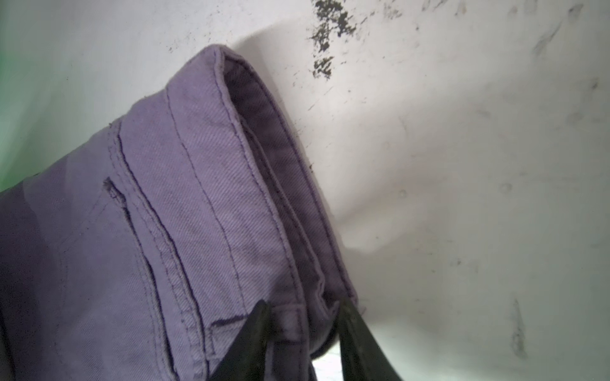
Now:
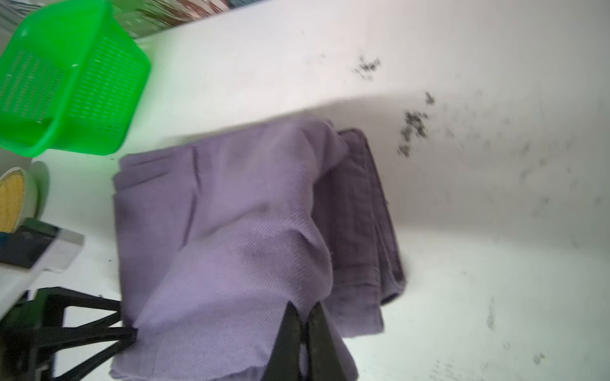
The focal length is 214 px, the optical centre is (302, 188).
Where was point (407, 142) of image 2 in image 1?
[325, 51]
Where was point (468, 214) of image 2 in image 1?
[449, 151]
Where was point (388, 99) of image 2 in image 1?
out of view
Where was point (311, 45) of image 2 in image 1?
out of view
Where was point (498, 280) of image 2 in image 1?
[523, 263]
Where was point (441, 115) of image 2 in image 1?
out of view
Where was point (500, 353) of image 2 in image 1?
out of view
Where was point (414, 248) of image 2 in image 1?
[367, 235]
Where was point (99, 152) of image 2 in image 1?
out of view
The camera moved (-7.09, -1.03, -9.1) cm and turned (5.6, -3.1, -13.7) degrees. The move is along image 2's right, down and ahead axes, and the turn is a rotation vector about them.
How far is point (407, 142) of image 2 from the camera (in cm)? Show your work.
Match in image 1: (325, 51)
Lens distortion: small, but non-square pixels can throw off triangulation
Depth ≈ 21.7 cm
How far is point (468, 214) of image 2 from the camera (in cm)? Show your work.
Match in image 1: (449, 151)
Lens distortion: small
Without the rotation = (449, 151) rotated by (-5.6, 3.1, 13.7) degrees = (468, 209)
Disparity in y = 209 - 214 = -5 px, too small to triangulate
Depth ≈ 18.6 cm
